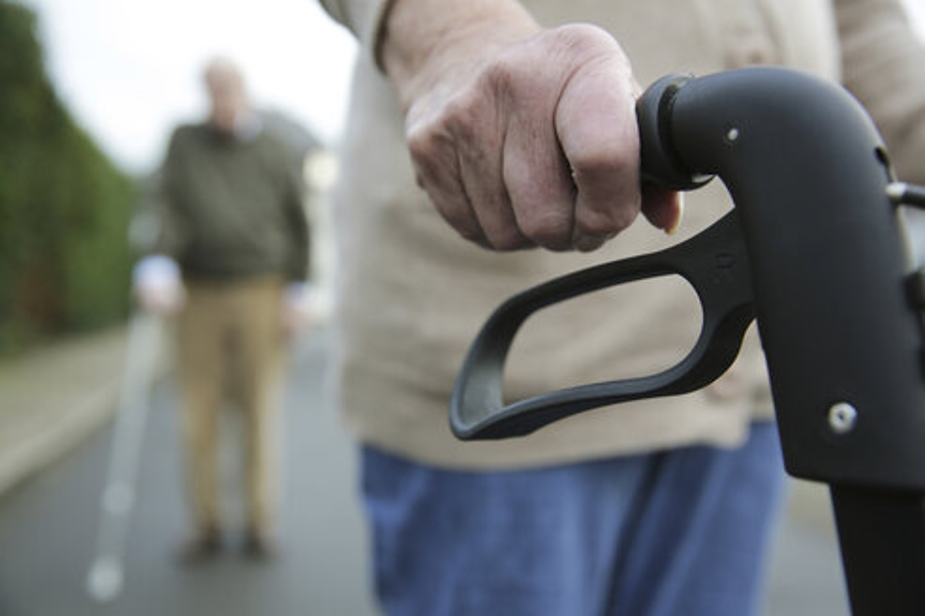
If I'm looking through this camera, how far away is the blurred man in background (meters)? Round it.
4.0 m
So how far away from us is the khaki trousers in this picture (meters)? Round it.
4.1 m
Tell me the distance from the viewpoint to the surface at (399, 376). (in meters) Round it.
2.1 m
